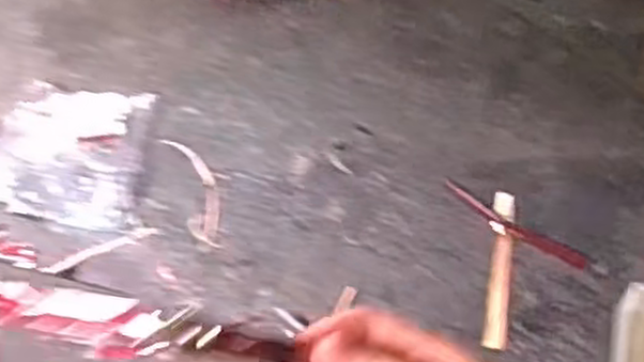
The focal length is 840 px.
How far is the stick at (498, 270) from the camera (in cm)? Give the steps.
Opposite edges: (506, 192), (494, 351)
Real span ≈ 13.2 cm
Span in the image = √((506 - 494)² + (351 - 192)²) = 159 px
Distance from the camera = focal length × real span / span in the image = 840 × 13.2 / 159 = 69.7 cm
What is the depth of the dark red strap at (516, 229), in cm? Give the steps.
Opposite edges: (444, 184), (592, 266)
Real span ≈ 14.2 cm
Span in the image = √((592 - 444)² + (266 - 184)²) = 169 px
Distance from the camera = focal length × real span / span in the image = 840 × 14.2 / 169 = 70.6 cm
